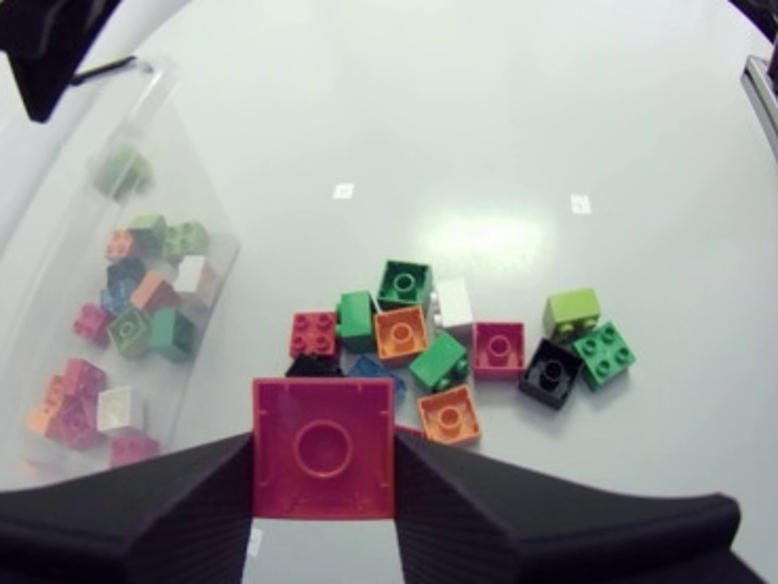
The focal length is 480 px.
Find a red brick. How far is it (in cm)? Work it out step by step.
Position in the image: (323, 420)
Edges: (322, 378), (322, 519)
Size in pixels = 519 - 378 = 141 px
True size ≈ 3.3 cm
Depth = focal length · true size / size in pixels = 480 · 3.3 / 141 = 11.2 cm
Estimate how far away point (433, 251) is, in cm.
34.4
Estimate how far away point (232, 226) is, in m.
0.414
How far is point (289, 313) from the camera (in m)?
0.357
